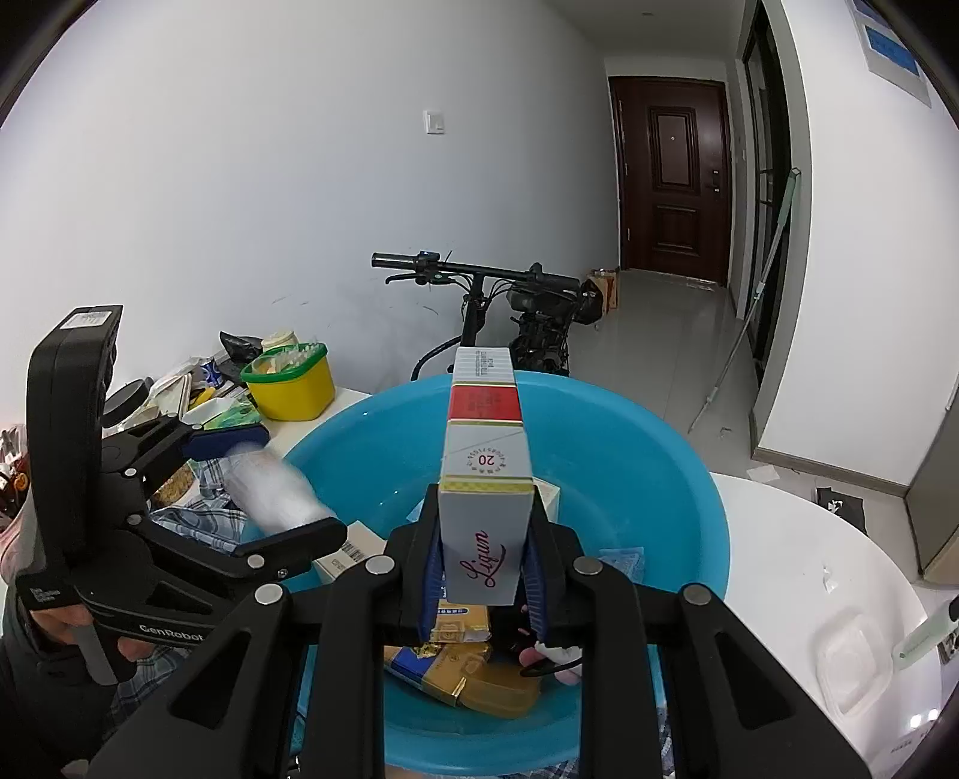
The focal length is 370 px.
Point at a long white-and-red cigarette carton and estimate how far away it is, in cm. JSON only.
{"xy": [486, 468], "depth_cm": 8.8}
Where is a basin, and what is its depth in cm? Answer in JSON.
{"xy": [690, 480], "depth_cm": 22.6}
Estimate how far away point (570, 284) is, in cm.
85.1
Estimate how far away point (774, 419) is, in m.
1.109
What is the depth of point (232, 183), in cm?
57.0
